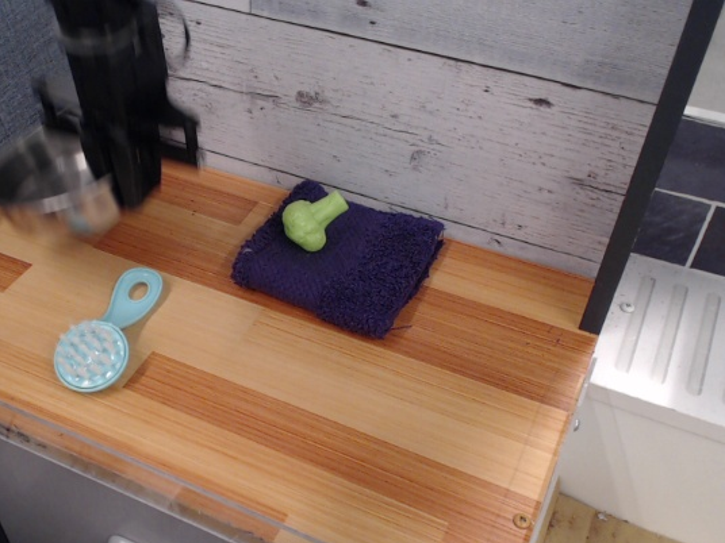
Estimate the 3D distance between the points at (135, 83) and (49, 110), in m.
0.07
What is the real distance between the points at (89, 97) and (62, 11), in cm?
5.0
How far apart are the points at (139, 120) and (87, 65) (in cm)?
3.8
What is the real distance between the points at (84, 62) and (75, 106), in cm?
3.6
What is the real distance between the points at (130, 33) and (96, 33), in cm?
1.7
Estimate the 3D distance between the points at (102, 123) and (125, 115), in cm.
1.5
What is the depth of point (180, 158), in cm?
44.3
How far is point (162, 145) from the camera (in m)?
0.45
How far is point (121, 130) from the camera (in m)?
0.46
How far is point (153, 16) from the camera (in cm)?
42.6
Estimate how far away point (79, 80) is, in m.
0.42
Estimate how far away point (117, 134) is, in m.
0.46
